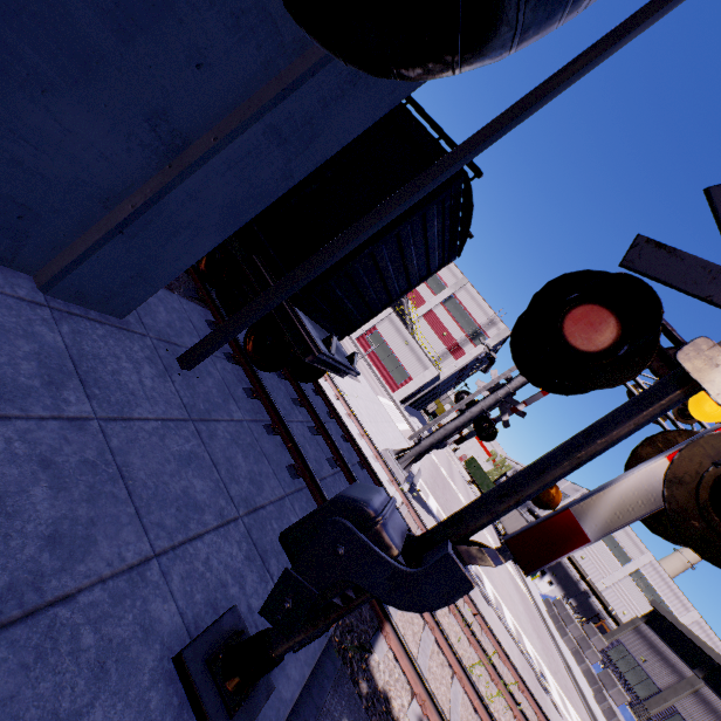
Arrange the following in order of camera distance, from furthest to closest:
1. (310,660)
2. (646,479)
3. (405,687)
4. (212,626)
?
1. (405,687)
2. (310,660)
3. (212,626)
4. (646,479)

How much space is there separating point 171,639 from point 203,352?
3.15 meters

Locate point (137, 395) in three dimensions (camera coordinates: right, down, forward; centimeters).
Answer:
(-229, 36, 381)

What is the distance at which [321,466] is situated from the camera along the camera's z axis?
7.17 meters

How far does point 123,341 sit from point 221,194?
1.97 metres

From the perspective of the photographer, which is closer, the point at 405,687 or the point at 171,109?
the point at 171,109

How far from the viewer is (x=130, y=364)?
4.01 metres

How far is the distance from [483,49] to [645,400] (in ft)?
8.34

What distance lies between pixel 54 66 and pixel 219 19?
1165 mm

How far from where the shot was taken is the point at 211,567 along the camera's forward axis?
326 cm

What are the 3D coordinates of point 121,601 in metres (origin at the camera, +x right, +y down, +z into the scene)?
(-1.57, 1.57, 2.42)

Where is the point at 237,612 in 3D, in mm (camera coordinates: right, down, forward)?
(-1025, 2089, 3079)

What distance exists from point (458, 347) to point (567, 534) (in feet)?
145

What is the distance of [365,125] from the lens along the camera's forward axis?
160 inches

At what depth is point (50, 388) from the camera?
295 cm

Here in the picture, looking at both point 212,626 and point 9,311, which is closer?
point 212,626

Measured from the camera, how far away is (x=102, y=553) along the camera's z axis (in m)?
2.51

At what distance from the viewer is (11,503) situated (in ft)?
7.24

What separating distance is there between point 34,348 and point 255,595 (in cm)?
292

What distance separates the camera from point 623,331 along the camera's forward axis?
90.4 inches

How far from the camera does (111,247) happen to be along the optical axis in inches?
139

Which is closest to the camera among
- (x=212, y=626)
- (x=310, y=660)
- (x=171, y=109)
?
(x=212, y=626)
